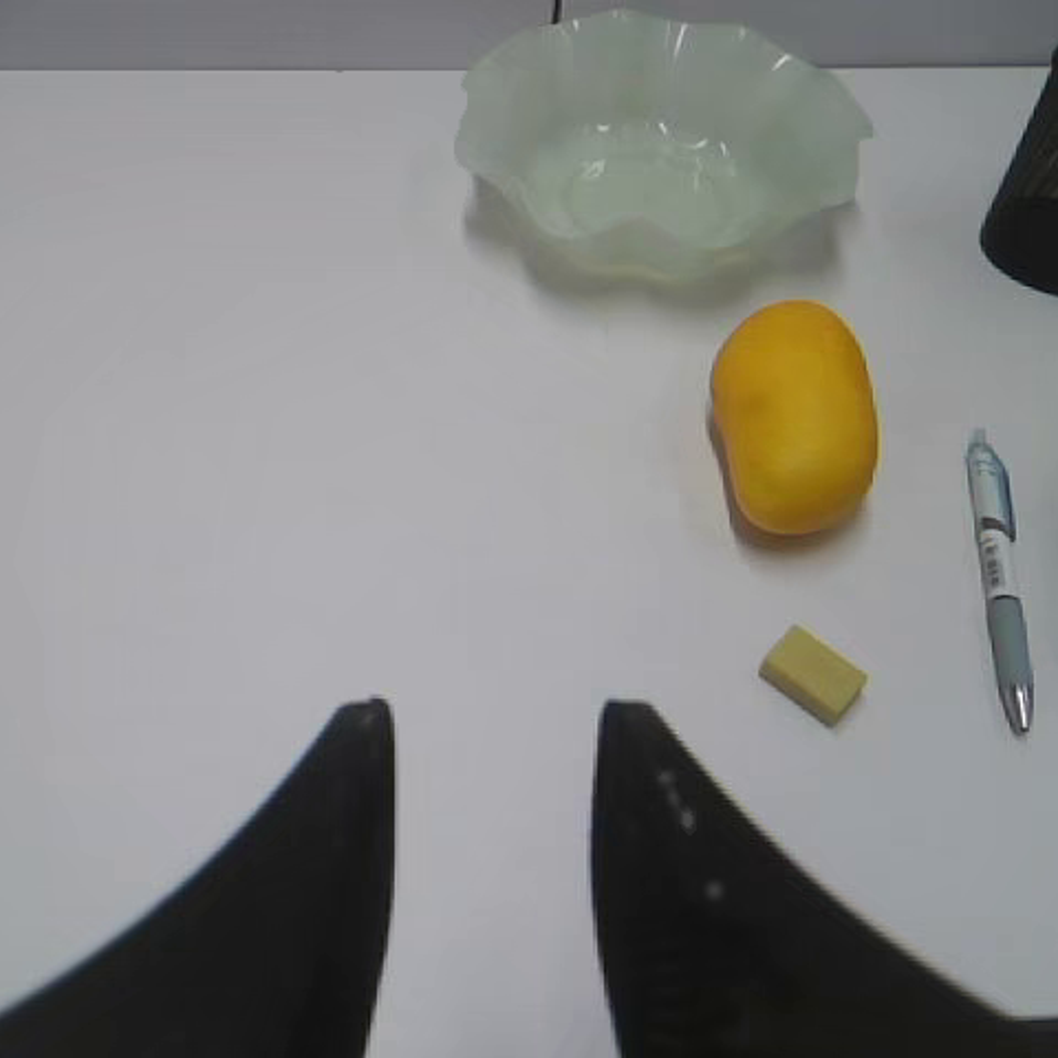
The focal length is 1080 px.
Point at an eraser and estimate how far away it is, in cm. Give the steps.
Pixel: (803, 666)
Edges: (793, 700), (830, 650)
Size in pixels = √((830 - 793)² + (700 - 650)²) = 62 px
True size ≈ 2.3 cm
Distance from the camera = focal length · true size / size in pixels = 1080 · 2.3 / 62 = 40.1 cm
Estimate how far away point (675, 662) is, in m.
0.41
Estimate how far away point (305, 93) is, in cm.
67.0
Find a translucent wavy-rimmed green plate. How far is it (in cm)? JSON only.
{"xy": [660, 144], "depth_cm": 63.3}
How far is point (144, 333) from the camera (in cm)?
52.3
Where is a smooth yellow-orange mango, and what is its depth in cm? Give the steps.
Pixel: (792, 395)
Edges: (722, 435), (872, 398)
Size in pixels = √((872 - 722)² + (435 - 398)²) = 154 px
True size ≈ 5.9 cm
Distance from the camera = focal length · true size / size in pixels = 1080 · 5.9 / 154 = 41.4 cm
